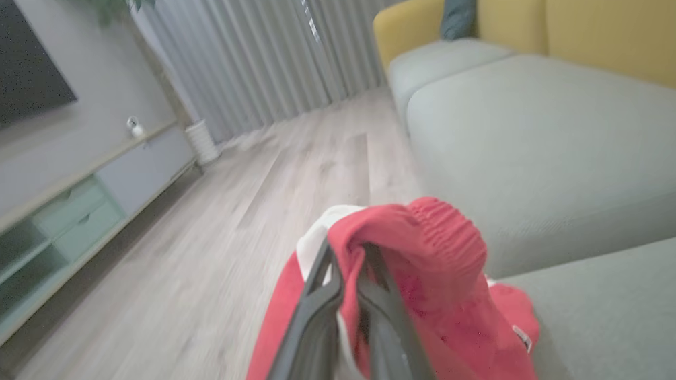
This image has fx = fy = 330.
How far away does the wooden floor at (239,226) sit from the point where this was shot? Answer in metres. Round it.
1.74
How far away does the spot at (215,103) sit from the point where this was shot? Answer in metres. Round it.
3.79
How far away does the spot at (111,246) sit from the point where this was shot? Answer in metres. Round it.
2.18
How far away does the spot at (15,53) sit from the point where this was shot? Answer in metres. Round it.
1.93
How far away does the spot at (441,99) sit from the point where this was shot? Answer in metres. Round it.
1.18
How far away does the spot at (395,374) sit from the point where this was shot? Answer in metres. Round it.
0.06
